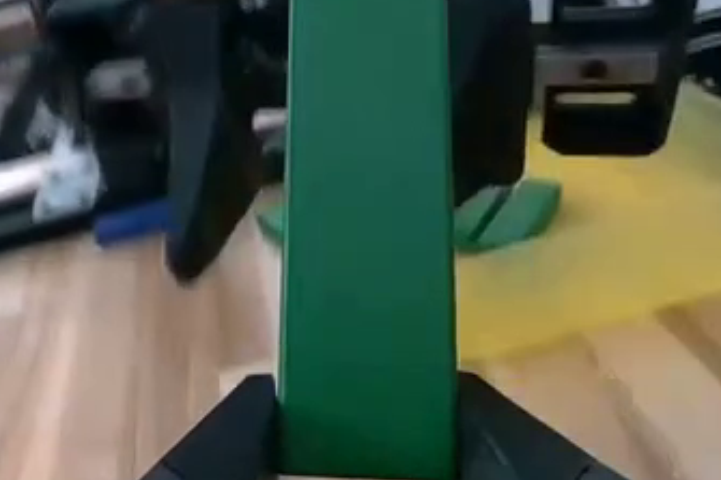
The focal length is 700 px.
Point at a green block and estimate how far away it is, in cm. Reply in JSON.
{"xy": [366, 339], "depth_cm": 9.2}
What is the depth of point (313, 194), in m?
0.10
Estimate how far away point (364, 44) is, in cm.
9.8
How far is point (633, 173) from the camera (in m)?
0.43
